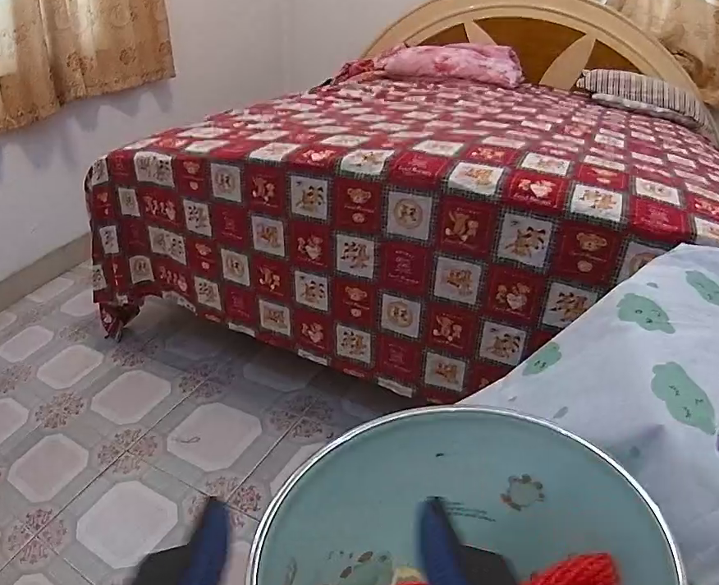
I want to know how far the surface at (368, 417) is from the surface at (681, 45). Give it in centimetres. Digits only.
238.6
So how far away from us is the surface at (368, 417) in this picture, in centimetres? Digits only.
115.2
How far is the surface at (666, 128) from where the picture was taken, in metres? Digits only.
1.605
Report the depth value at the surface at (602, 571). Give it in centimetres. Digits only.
22.8
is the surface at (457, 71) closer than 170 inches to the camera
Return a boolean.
true
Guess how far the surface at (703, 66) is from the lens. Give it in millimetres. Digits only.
1917
